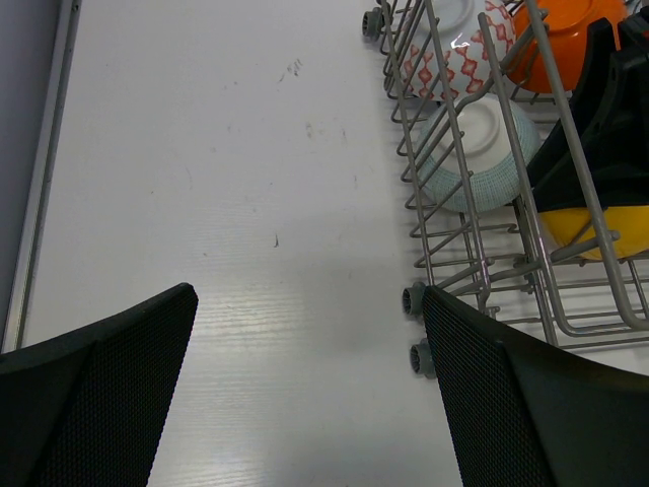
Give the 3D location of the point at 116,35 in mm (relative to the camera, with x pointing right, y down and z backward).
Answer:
(-239, -244, -453)

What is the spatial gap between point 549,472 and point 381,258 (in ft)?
1.092

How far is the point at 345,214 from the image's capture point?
412mm

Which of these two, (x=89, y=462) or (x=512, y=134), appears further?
(x=512, y=134)

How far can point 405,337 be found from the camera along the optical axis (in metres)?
0.379

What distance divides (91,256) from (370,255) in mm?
269

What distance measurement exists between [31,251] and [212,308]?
0.604ft

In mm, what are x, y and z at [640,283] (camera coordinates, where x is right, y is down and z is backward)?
(323, 38, -400)

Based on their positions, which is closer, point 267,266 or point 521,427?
point 521,427

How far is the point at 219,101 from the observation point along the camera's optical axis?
439 millimetres

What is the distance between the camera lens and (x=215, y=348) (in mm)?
359

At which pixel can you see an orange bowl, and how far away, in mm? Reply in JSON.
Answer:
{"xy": [568, 42], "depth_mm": 367}

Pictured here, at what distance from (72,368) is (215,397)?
29.3cm

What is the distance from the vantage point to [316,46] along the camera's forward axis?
0.475 m

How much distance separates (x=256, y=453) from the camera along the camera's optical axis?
0.336 meters

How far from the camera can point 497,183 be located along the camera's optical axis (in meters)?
0.315

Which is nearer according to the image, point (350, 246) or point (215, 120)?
point (350, 246)

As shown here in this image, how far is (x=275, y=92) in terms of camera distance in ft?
1.474
